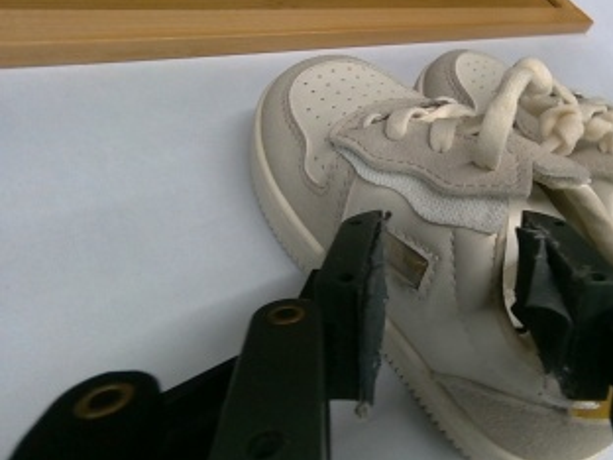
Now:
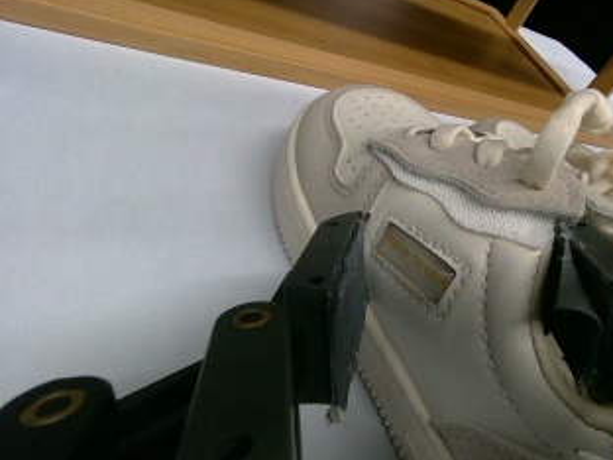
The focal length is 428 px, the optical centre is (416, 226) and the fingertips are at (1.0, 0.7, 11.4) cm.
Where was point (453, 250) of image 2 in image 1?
[422, 241]
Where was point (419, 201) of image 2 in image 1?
[386, 196]
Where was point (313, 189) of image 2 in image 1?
[289, 188]
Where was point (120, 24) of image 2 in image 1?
[52, 44]
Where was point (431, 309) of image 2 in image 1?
[413, 293]
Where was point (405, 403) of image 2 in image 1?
[410, 363]
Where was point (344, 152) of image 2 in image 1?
[309, 149]
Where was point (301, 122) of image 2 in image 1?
[262, 117]
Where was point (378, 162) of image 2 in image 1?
[342, 159]
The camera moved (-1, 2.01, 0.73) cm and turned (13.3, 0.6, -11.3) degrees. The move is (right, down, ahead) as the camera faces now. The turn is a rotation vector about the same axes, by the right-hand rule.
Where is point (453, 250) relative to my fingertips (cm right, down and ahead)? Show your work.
In image 1: (422, 241)
Lens distortion: small
With the camera's turn undone = (422, 241) rotated by (-13.3, -0.6, 11.3) degrees = (404, 343)
Parallax in y = 343 - 250 = 93 px
Pixels from centre = 343 - 226 = 117 px
Depth = (focal length · move down - pixels from centre · move ahead) / parallax = (428 · 2.01 - 117 · 0.73) / 93 = (860.28 - 85.41) / 93 = 774.87 / 93 = 8.3 cm
Right of the camera = (x - centre x) · depth / focal length = (453 - 416) · 8.3 / 428 = 0.7 cm
Down from the camera = (y - centre y) · depth / focal length = (250 - 226) · 8.3 / 428 = 0.5 cm
Offset = (right, down, depth) - fingertips = (0.7, 0.5, 8.3) - (1.0, 0.7, 11.4) = (-0.3, -0.2, -3.1) cm
Would the fingertips close on that exact spot? maybe
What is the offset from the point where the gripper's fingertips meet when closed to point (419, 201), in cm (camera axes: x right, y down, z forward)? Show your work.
In image 1: (386, 196)
Lens distortion: small
With the camera's turn undone = (386, 196) rotated by (-13.3, -0.6, 11.3) degrees = (378, 290)
Parallax in y = 290 - 201 = 89 px
Pixels from centre = 290 - 226 = 64 px
Depth = (focal length · move down - pixels from centre · move ahead) / parallax = (428 · 2.01 - 64 · 0.73) / 89 = (860.28 - 46.72) / 89 = 813.56 / 89 = 9.1 cm
Right of the camera = (x - centre x) · depth / focal length = (419 - 416) · 9.1 / 428 = 0.1 cm
Down from the camera = (y - centre y) · depth / focal length = (201 - 226) · 9.1 / 428 = -0.5 cm
Offset = (right, down, depth) - fingertips = (0.1, -0.5, 9.1) - (1.0, 0.7, 11.4) = (-0.9, -1.2, -2.3) cm
Would the fingertips close on that exact spot? no
